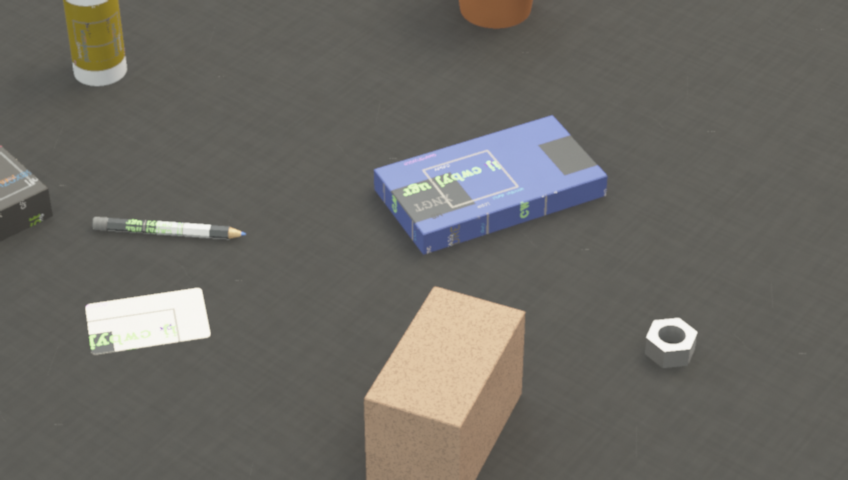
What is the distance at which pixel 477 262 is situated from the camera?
1.422 m

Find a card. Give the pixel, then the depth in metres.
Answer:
[147,321], 1.371 metres

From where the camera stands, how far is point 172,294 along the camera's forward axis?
54.87 inches

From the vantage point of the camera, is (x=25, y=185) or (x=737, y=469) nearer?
(x=737, y=469)

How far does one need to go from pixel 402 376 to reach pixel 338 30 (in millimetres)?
526

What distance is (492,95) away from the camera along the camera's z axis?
1.585 m

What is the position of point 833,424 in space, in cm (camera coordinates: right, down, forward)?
(28.4, 12.8, 129.2)

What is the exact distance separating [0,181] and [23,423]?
239mm

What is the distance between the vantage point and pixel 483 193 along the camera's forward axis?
1452 millimetres

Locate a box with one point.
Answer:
(445, 390)

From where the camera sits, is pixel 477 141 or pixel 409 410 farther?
pixel 477 141

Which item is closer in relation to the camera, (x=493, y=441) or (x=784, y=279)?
(x=493, y=441)

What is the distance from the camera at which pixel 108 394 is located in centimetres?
131.5

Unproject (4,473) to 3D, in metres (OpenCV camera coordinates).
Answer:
(-0.283, 0.157, 1.259)

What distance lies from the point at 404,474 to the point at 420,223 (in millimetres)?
255

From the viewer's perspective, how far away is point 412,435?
120.4 cm

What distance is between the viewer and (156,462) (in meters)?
1.266

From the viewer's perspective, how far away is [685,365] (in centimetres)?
133.6

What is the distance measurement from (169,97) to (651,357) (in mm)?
495
